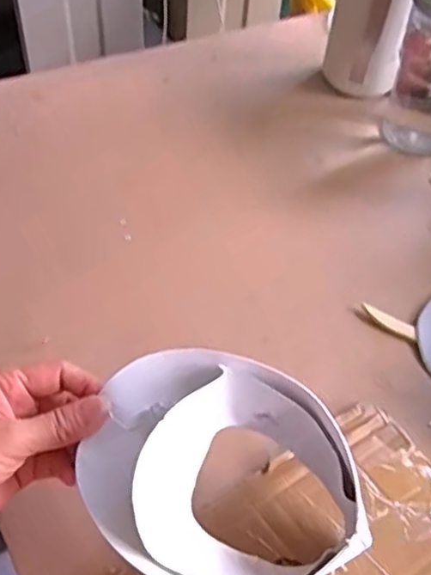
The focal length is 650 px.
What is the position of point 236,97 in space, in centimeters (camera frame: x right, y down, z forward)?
(2.1, -18.6, 70.3)

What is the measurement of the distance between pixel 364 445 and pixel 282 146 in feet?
1.081

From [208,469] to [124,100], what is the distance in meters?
0.396

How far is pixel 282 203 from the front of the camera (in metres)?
0.590

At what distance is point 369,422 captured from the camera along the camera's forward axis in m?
0.439

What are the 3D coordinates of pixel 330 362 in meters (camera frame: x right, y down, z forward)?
(0.085, 0.056, 0.474)

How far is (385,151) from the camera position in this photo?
0.671 m

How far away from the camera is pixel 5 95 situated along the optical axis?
67.4 cm

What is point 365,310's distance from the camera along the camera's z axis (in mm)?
514

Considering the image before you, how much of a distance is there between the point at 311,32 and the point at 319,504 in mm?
603

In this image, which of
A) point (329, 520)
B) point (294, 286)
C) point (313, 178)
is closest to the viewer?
point (329, 520)

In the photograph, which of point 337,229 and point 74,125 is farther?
point 74,125

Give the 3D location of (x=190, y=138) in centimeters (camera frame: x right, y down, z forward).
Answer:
(-2.4, -13.3, 63.6)

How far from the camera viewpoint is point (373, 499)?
1.307ft

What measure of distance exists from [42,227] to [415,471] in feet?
1.184

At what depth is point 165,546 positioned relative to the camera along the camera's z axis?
1.036 ft

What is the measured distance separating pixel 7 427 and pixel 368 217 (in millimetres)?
385

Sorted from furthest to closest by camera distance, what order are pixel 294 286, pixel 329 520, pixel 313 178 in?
pixel 313 178
pixel 294 286
pixel 329 520

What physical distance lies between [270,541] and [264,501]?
0.026m

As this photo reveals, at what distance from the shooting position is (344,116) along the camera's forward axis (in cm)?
70.3

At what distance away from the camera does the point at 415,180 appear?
639mm
